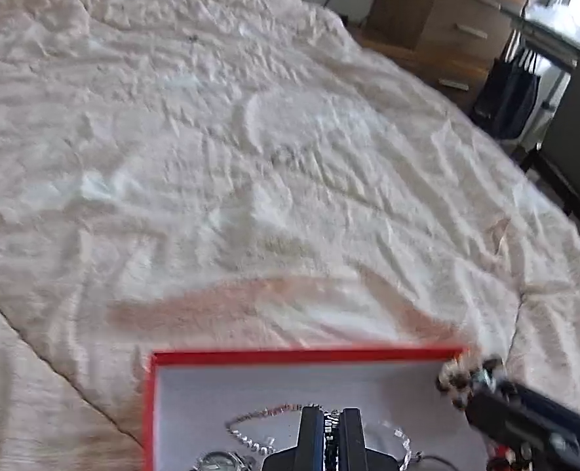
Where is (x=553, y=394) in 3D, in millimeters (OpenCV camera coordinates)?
(212, 119, 255)

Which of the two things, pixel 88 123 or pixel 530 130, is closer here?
pixel 88 123

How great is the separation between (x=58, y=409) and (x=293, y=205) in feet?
0.872

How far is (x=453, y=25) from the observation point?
136.6cm

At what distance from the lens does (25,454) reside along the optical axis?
16.7cm

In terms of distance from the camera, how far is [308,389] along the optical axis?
0.788ft

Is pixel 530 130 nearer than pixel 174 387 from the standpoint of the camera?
No

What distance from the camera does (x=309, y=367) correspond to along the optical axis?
23.3cm

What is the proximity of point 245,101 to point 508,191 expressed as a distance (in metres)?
0.367

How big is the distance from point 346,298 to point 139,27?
773mm

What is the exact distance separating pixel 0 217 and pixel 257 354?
10.97 inches

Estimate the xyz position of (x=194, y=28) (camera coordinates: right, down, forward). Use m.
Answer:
(-0.207, -0.449, 0.767)

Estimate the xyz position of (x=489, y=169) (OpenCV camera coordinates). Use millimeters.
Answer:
(268, -101, 502)

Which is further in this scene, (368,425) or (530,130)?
(530,130)

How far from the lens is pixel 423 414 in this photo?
23.8 cm

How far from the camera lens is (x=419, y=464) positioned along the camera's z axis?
213mm

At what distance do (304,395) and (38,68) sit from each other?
704mm

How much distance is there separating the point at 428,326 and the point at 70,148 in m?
0.402

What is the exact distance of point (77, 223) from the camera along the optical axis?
30.9 cm

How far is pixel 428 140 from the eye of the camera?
1.684 ft

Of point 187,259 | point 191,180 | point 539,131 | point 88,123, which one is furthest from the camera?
point 539,131

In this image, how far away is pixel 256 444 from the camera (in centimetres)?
20.9

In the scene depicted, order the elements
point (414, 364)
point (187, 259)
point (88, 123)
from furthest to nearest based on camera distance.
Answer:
1. point (88, 123)
2. point (187, 259)
3. point (414, 364)
